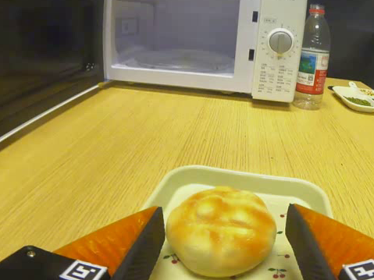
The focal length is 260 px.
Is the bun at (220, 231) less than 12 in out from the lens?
yes
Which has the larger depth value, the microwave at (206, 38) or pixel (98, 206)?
the microwave at (206, 38)
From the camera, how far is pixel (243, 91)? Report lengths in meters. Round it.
0.45 m
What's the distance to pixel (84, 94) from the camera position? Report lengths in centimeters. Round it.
47 cm
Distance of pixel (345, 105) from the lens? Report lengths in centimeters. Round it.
45 cm
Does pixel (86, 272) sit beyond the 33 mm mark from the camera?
yes
